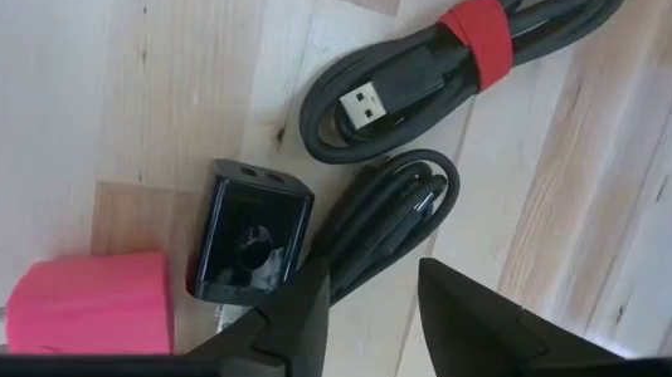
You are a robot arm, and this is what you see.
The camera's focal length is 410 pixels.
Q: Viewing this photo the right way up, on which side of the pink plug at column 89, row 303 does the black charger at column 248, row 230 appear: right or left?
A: right
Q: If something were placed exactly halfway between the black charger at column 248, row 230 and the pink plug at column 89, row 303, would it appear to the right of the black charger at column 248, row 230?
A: no
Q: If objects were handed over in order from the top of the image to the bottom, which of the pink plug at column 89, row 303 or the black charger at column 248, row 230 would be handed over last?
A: the pink plug
